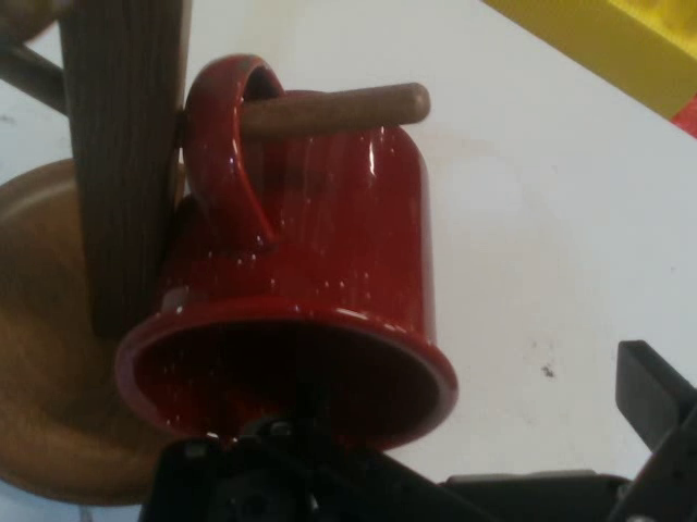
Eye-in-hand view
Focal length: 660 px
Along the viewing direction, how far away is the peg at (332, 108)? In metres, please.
~0.149 m
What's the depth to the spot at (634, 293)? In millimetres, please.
~353 mm
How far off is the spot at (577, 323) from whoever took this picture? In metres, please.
~0.333 m
